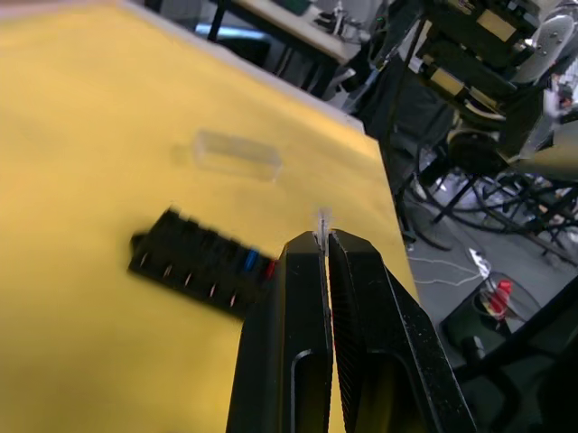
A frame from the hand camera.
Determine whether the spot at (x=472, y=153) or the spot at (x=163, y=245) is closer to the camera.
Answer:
The spot at (x=163, y=245), it seems.
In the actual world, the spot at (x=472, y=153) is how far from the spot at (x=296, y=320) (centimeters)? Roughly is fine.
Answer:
Approximately 36 centimetres.
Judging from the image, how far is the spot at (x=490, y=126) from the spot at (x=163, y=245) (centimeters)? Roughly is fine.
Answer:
Straight line: 30 centimetres.
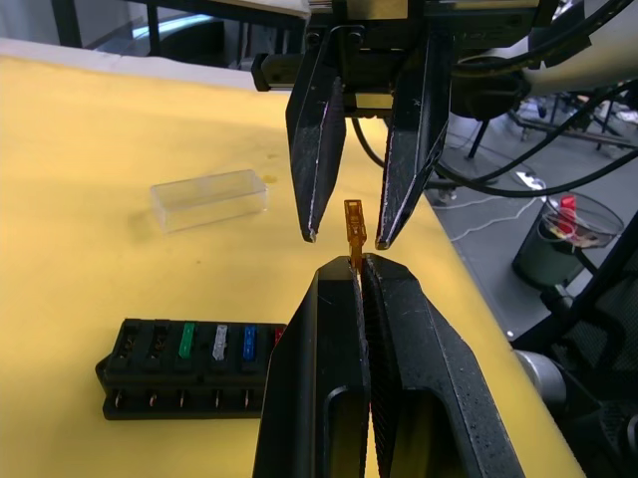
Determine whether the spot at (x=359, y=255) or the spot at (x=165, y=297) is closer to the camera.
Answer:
The spot at (x=359, y=255), it seems.
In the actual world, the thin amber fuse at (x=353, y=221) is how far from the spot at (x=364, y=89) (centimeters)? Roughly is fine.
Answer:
Approximately 7 centimetres.
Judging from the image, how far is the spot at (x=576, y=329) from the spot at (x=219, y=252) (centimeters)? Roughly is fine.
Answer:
Straight line: 44 centimetres.
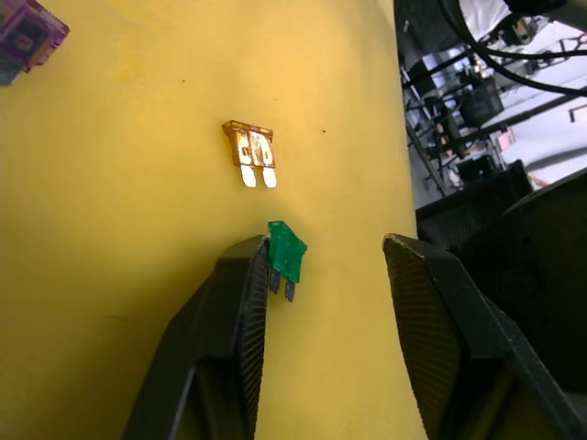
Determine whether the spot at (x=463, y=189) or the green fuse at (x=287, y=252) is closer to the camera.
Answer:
The green fuse at (x=287, y=252), it seems.
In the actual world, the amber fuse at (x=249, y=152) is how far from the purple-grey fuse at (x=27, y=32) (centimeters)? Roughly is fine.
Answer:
Approximately 6 centimetres.
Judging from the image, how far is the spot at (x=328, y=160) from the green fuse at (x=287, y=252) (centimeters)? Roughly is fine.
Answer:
Straight line: 6 centimetres.
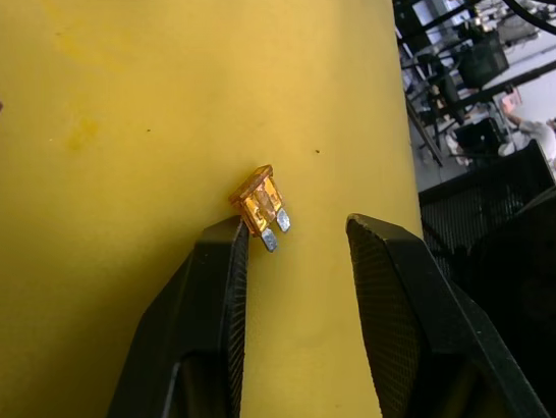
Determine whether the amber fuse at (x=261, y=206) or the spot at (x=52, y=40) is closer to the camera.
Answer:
The spot at (x=52, y=40), it seems.
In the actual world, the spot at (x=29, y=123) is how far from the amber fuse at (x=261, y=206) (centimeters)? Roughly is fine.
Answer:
Approximately 5 centimetres.
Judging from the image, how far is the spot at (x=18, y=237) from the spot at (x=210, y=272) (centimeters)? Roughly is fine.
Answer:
Straight line: 3 centimetres.
